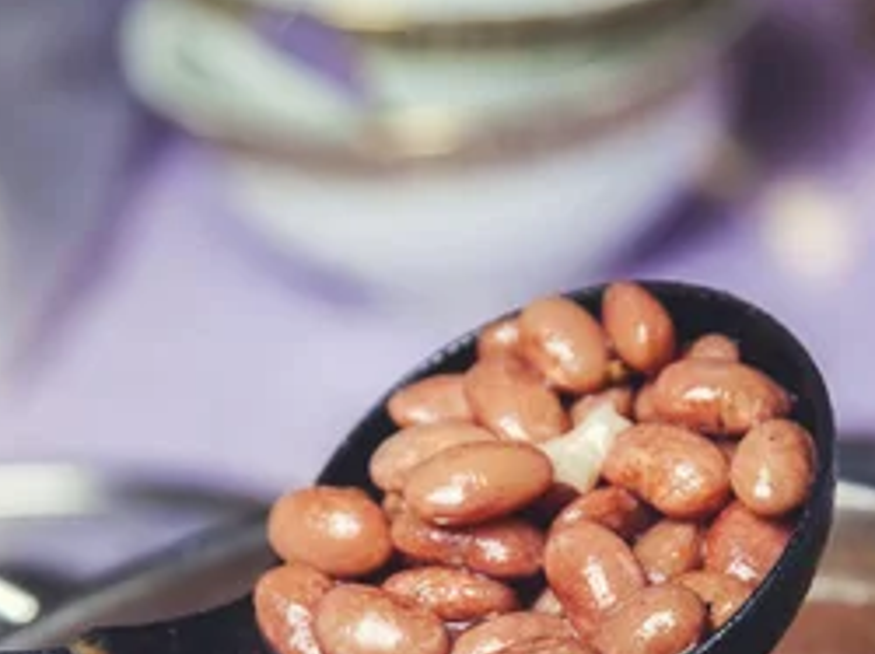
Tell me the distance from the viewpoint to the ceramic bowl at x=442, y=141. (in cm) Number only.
74.8
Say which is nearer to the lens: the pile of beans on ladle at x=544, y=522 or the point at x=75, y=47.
pile of beans on ladle at x=544, y=522
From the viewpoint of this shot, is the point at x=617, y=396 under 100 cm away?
yes
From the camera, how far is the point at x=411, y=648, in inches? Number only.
19.3
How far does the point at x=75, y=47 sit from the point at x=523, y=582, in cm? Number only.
33.0
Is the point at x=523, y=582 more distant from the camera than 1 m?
no
